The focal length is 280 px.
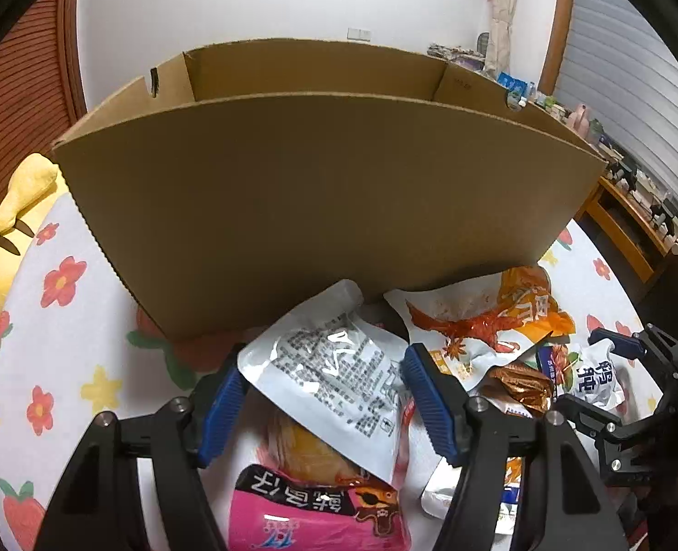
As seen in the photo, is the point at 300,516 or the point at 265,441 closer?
the point at 300,516

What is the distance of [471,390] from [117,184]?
184 millimetres

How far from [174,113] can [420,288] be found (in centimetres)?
15.7

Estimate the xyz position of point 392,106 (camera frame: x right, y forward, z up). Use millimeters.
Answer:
(16, 69, 48)

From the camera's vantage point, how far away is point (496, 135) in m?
0.085

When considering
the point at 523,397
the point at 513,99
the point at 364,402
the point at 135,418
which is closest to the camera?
the point at 135,418

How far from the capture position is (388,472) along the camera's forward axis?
0.287 ft

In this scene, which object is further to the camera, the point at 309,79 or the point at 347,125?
the point at 309,79

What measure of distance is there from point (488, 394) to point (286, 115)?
166mm

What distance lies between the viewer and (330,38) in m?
1.364

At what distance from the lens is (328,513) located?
0.250 ft

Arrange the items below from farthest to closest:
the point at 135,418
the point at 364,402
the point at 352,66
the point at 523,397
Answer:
the point at 352,66 > the point at 523,397 > the point at 364,402 > the point at 135,418

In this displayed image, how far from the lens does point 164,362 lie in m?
0.126

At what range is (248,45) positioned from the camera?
19.3 centimetres

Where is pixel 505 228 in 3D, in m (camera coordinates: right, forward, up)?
(0.099, 0.145, 0.028)

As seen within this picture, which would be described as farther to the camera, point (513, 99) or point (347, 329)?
point (513, 99)

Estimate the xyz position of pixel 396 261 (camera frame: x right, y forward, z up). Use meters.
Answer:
(0.029, 0.137, 0.007)

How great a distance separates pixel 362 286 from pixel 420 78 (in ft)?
0.931

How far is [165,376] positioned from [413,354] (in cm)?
12.4

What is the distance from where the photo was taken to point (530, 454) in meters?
0.060

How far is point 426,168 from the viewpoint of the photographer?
0.092m

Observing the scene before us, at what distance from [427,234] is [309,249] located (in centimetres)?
5.6

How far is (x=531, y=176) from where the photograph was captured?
4.39 inches
